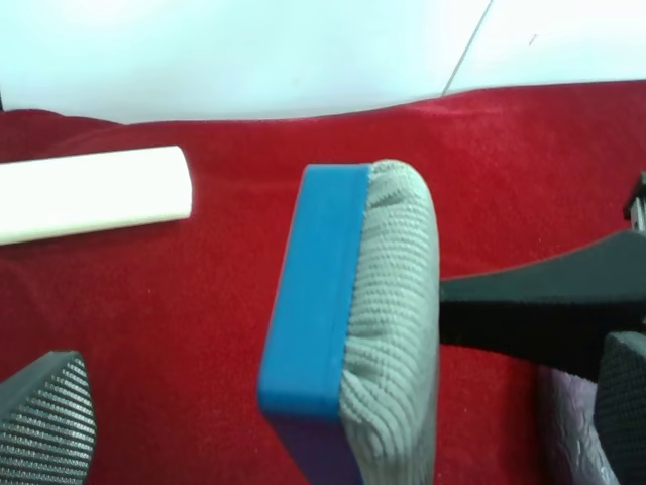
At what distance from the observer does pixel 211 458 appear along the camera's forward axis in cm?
35.5

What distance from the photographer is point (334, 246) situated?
11.9 centimetres

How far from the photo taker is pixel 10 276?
0.384 metres

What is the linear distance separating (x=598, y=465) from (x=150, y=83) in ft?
1.329

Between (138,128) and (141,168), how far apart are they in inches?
3.57

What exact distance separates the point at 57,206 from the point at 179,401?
0.142m

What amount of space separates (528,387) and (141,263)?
284 mm

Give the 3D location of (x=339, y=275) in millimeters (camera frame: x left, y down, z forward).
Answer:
(-3, 6, 115)

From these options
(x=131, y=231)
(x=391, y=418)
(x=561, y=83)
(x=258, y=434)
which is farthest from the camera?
(x=561, y=83)

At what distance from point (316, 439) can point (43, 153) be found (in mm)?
395

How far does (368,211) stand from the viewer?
0.125 metres

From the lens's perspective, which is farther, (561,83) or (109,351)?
(561,83)

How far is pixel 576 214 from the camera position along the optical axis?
1.850ft

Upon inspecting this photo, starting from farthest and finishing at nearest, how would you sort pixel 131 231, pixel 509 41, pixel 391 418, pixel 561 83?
pixel 561 83
pixel 509 41
pixel 131 231
pixel 391 418

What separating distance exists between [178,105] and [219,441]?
27.4 centimetres

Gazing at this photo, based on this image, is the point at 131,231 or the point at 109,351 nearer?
the point at 109,351

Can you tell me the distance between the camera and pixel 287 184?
489 millimetres

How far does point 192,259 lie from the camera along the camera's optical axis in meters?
0.426

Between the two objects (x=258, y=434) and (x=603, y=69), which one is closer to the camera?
(x=258, y=434)

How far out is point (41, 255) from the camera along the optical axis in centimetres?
39.7

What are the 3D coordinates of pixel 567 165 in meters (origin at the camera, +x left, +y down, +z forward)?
(-0.234, -0.076, 0.600)

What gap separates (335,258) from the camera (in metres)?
0.117

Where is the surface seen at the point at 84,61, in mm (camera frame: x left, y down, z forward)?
(172, -130, 443)
